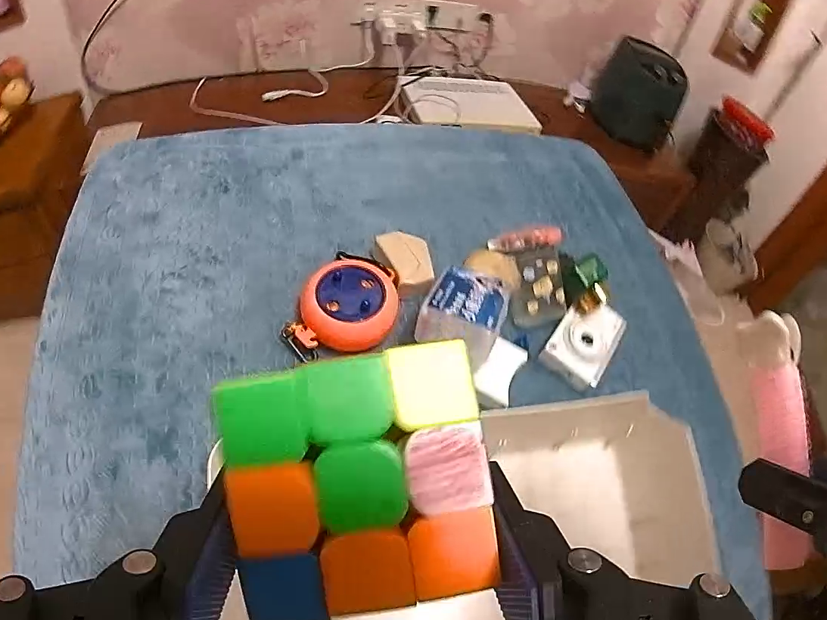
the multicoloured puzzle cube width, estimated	5.2 cm
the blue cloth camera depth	39.6 cm
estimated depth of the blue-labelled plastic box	33.7 cm
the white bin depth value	32.3 cm
